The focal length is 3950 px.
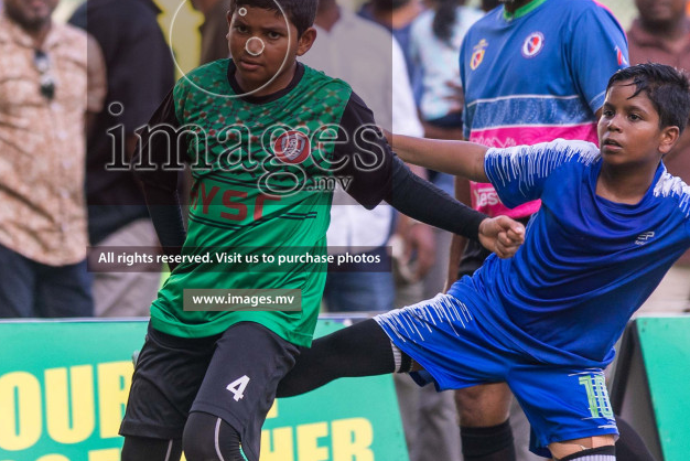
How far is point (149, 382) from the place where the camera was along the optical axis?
11621mm

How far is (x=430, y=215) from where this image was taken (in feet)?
38.2

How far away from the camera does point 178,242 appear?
471 inches

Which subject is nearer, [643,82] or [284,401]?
[643,82]

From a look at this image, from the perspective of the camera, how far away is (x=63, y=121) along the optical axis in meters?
17.4

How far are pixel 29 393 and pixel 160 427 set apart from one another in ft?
10.3

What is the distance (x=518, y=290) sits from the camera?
40.1ft

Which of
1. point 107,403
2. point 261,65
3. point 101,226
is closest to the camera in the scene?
point 261,65

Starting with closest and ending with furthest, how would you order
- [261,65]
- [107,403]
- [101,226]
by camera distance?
[261,65] → [107,403] → [101,226]

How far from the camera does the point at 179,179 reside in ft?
40.3

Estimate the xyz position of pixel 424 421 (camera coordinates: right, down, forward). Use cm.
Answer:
(37, 89, 1842)

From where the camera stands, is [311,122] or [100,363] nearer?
[311,122]

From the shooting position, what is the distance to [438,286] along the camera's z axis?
1908 cm

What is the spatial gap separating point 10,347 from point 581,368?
3.19 m

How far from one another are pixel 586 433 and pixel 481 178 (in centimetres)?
108

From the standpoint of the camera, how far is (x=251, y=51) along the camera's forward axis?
1119 centimetres

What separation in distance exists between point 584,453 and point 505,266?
2.83ft

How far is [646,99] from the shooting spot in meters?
11.8

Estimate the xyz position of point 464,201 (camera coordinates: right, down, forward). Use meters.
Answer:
(0.46, -0.11, 15.08)

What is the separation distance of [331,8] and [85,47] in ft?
3.78

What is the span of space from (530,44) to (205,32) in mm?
5261

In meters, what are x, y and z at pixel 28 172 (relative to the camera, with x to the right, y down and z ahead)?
(-1.38, -0.25, 17.11)

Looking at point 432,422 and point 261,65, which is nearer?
point 261,65
